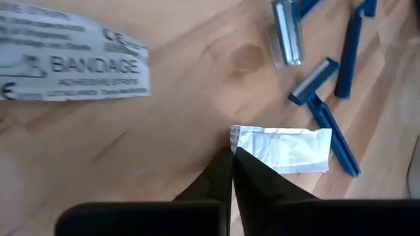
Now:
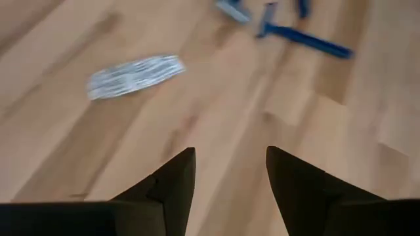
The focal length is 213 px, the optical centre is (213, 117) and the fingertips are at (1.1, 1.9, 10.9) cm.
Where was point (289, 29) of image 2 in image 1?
[326, 108]
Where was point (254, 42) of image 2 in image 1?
[282, 105]
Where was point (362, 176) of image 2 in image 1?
out of view
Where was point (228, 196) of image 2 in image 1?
out of view
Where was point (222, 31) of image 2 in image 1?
[248, 53]
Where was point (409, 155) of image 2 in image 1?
out of view
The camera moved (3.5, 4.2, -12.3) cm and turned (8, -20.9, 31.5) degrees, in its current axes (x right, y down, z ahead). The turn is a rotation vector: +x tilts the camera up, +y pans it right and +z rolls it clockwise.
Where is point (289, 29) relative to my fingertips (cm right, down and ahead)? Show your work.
Same point in image 1: (326, 108)
Lens distortion: small
Without the rotation = (326, 108) rotated by (-8, 20.9, -31.5) degrees = (425, 39)
Parallax in x = 425 − 289 = 136 px
Pixels from centre = 425 − 213 = 212 px
Depth = (focal length × move right − pixels from centre × move ahead) / parallax = (213 × 3.5 − 212 × (-12.3)) / 136 = (745.5 − (-2607.6)) / 136 = 3353.1 / 136 = 24.7 cm
Right of the camera = (x − centre x) × depth / focal length = (289 − 213) × 24.7 / 213 = 8.8 cm
Down from the camera = (y − centre y) × depth / focal length = (29 − 117) × 24.7 / 213 = -10.2 cm
Offset = (right, down, depth) − fingertips = (8.8, -10.2, 24.7) − (1.1, 1.9, 10.9) = (7.7, -12.1, 13.8) cm
Would closing now pinch that exact spot? no
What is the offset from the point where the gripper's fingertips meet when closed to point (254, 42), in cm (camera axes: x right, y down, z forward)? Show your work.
Same point in image 1: (282, 105)
Lens distortion: small
Without the rotation = (282, 105) rotated by (-8, 20.9, -31.5) degrees = (366, 70)
Parallax in x = 366 − 254 = 112 px
Pixels from centre = 366 − 213 = 153 px
Depth = (focal length × move right − pixels from centre × move ahead) / parallax = (213 × 3.5 − 153 × (-12.3)) / 112 = (745.5 − (-1881.9)) / 112 = 2627.4 / 112 = 23.5 cm
Right of the camera = (x − centre x) × depth / focal length = (254 − 213) × 23.5 / 213 = 4.5 cm
Down from the camera = (y − centre y) × depth / focal length = (42 − 117) × 23.5 / 213 = -8.3 cm
Offset = (right, down, depth) − fingertips = (4.5, -8.3, 23.5) − (1.1, 1.9, 10.9) = (3.4, -10.2, 12.6) cm
Would closing now pinch that exact spot? no
